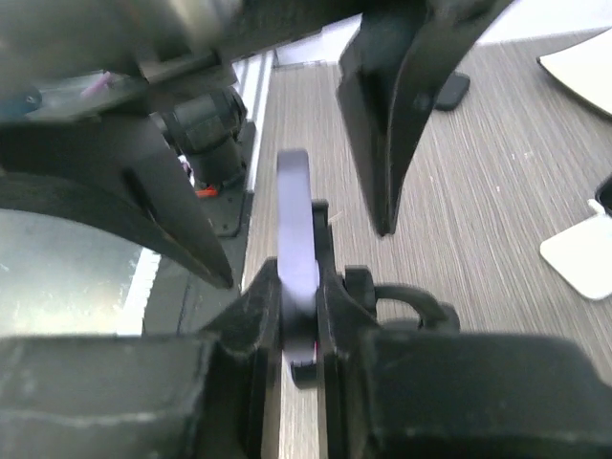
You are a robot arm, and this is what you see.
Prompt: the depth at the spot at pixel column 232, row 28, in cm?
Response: 7.8 centimetres.

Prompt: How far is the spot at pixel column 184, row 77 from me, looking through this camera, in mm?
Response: 107 millimetres.

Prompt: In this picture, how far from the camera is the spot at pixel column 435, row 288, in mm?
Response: 363 millimetres.

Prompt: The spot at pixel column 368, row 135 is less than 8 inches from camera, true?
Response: Yes.

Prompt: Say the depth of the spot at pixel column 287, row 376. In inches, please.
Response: 13.3 inches.

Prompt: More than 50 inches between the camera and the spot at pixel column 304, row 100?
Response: No.

